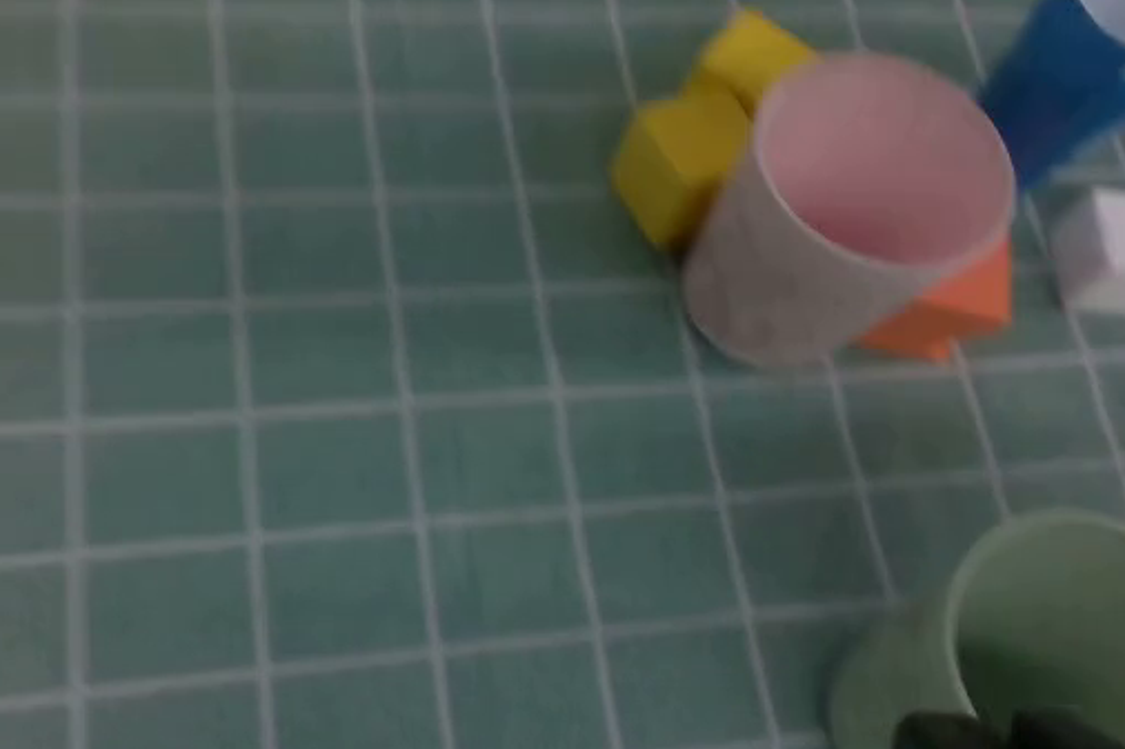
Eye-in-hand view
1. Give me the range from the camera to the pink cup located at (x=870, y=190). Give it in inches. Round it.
Roughly 17 inches
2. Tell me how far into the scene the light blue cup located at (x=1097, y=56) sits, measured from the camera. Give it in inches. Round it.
Roughly 16 inches
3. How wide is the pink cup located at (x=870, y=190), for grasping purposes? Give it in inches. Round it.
Roughly 3 inches
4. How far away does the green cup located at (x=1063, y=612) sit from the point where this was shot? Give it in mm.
Roughly 372 millimeters
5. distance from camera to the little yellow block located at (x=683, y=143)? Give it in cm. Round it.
Roughly 47 centimeters
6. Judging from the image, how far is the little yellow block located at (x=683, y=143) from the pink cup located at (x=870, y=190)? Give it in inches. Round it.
Roughly 3 inches
